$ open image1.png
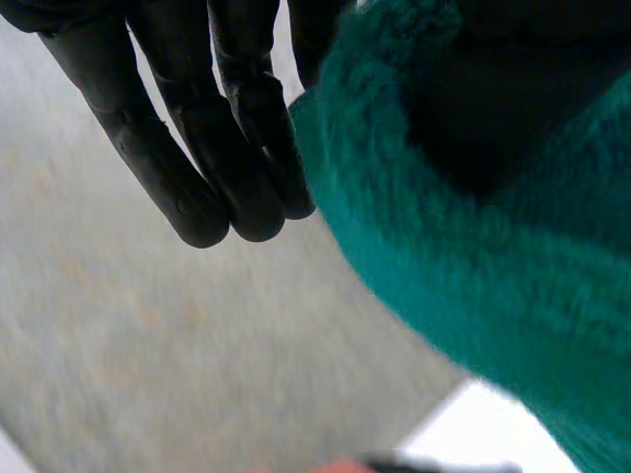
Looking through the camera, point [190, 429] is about 67.2 cm away.
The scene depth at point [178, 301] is 68.7 cm.
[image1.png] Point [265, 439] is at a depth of 69.4 cm.
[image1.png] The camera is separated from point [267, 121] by 13.3 cm.
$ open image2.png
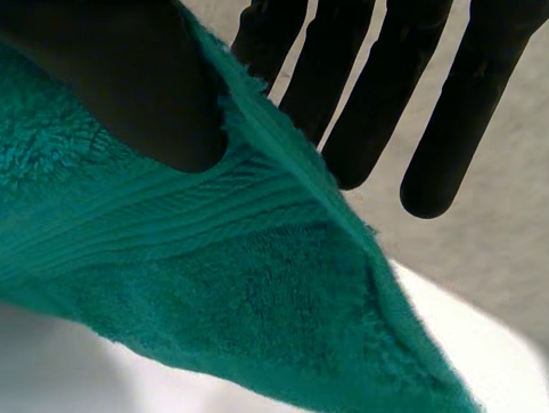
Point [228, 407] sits 32.9 cm from the camera.
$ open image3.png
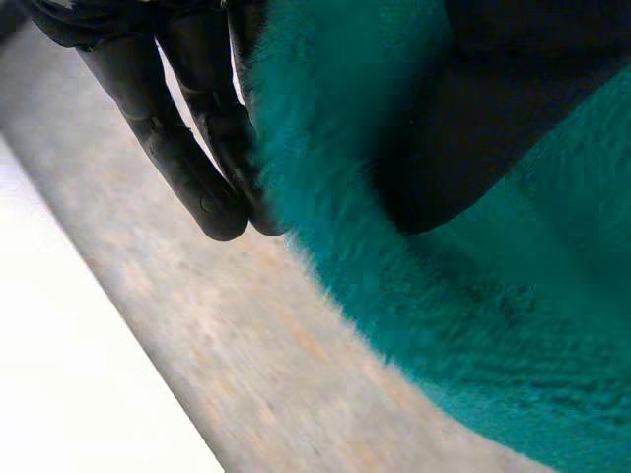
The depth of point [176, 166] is 12.3 cm.
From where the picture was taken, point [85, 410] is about 51.8 cm away.
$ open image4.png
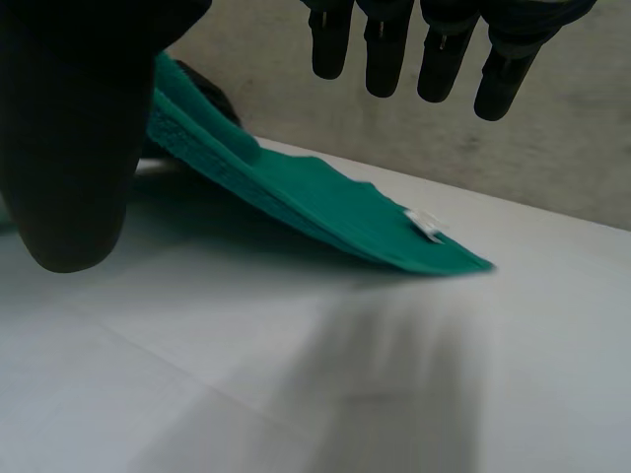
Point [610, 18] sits 47.3 cm from the camera.
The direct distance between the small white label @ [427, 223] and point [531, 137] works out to 26.6 cm.
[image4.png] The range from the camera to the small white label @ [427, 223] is 43.3 cm.
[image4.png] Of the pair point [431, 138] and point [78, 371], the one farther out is point [431, 138].
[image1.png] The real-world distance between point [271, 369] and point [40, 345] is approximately 35.7 cm.
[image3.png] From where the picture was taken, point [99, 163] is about 74.6 cm away.
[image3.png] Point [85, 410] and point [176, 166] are 53.9 cm apart.
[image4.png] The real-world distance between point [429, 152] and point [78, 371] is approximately 57.6 cm.
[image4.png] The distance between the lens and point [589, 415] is 20.4 cm.
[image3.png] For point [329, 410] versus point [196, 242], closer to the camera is point [329, 410].
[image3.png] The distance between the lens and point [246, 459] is 56.1 cm.
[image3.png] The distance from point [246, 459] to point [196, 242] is 34.3 cm.
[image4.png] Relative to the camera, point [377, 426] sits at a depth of 18.3 cm.
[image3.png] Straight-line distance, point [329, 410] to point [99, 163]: 62.1 cm.
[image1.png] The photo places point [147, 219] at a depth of 68.7 cm.
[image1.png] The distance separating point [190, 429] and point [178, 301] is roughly 20.5 cm.
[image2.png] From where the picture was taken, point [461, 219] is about 63.0 cm away.
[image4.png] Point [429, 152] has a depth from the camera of 63.6 cm.
